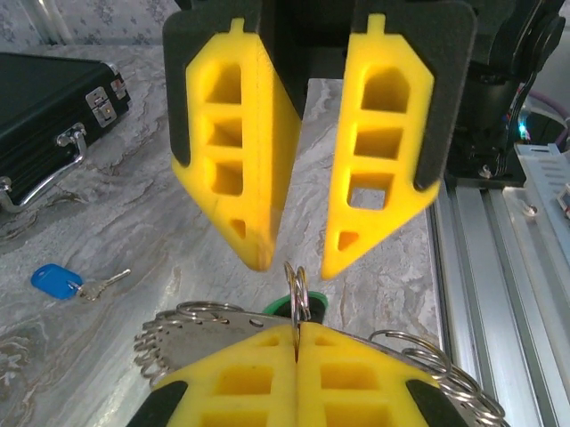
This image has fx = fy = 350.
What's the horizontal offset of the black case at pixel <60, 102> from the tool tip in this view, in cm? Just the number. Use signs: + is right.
-24.3
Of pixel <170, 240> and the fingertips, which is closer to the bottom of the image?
the fingertips
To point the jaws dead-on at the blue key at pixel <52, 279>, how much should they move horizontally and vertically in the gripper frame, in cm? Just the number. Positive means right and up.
[-19.2, -9.4]
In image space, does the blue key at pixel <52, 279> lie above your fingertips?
yes
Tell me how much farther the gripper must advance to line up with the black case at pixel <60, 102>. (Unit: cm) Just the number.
30.2
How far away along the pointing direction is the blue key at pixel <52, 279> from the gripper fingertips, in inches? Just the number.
6.1
